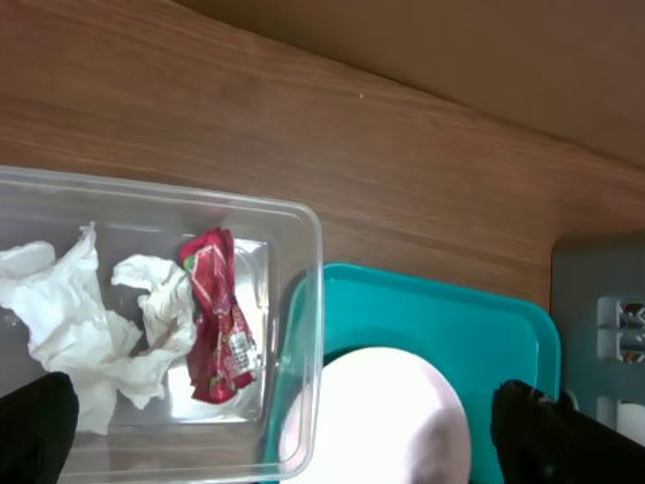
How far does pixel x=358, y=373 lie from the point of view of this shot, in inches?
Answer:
Approximately 16.0 in.
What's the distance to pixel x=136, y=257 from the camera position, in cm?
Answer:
I'd say 33.8 cm.
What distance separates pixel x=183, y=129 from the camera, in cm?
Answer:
Maybe 39.8 cm.
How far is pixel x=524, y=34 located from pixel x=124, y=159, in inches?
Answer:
approx 14.5 in
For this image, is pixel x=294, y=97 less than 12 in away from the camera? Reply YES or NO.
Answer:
NO.
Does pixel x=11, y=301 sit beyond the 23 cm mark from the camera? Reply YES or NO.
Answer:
YES.
